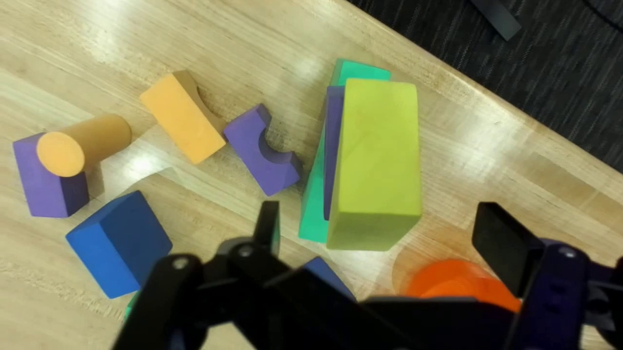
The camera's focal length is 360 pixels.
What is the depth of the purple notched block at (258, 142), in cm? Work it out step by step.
True span ≈ 7.7 cm
Edges: (241, 115), (286, 187)
Span in the image = √((286 - 241)² + (187 - 115)²) = 85 px
Depth = focal length × true span / span in the image = 360 × 7.7 / 85 = 32.6 cm
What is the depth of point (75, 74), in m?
0.341
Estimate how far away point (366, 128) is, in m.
0.172
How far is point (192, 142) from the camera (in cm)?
32.0
